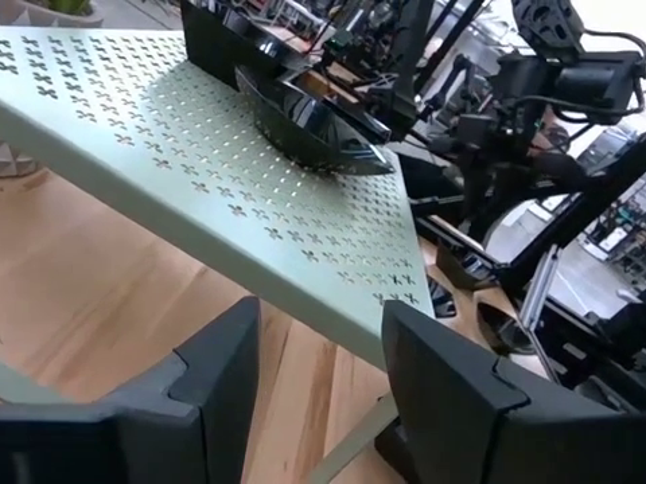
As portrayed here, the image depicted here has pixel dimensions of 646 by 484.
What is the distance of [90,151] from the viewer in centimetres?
13.6

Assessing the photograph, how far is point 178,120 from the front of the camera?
0.194 m

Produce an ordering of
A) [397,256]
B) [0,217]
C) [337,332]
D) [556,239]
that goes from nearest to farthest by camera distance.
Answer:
[337,332] → [397,256] → [0,217] → [556,239]

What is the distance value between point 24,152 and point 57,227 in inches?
7.61

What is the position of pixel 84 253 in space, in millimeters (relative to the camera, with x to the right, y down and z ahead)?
(-171, 8, 299)

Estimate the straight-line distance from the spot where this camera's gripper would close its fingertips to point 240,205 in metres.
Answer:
0.074

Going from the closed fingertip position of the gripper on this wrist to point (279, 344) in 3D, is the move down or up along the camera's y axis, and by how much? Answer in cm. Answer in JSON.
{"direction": "down", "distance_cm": 6.1}

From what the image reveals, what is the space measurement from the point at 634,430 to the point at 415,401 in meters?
0.050

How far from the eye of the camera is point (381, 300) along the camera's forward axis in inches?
6.88

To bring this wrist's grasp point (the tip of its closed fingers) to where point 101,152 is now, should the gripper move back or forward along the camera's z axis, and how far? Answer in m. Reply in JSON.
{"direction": "forward", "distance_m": 0.028}

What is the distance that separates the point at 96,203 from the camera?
34.6 cm

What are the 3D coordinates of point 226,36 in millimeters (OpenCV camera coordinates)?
(-61, -128, 269)

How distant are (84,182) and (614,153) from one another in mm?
819

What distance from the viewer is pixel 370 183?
0.950ft

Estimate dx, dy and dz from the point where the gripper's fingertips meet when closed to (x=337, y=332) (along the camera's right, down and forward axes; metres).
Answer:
(0.003, 0.013, 0.049)

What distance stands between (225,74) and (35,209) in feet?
0.562

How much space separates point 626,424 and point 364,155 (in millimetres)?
204

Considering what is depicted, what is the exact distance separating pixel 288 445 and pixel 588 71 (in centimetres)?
50.6

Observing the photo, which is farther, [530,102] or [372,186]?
[530,102]

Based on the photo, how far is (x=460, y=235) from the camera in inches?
36.26

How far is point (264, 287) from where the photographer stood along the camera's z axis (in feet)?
0.496

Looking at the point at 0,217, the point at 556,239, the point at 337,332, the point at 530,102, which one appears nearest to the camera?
the point at 337,332

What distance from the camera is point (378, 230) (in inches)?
9.17

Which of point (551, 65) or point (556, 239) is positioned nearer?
point (551, 65)

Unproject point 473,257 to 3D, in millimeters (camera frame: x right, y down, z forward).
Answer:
(297, 31, 892)

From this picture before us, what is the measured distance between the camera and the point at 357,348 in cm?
16.1
